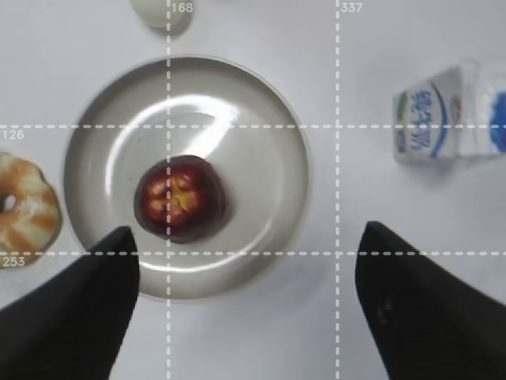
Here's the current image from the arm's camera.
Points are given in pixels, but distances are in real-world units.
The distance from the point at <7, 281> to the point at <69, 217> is 10 centimetres.
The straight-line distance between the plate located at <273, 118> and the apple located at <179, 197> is 11 centimetres.
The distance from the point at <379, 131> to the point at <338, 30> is 9 centimetres.
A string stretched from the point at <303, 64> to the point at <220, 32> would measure 8 centimetres.
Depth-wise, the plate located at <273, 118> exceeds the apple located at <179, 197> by 5 centimetres.
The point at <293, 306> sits 33 centimetres from the camera.
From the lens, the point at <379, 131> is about 33 centimetres away.
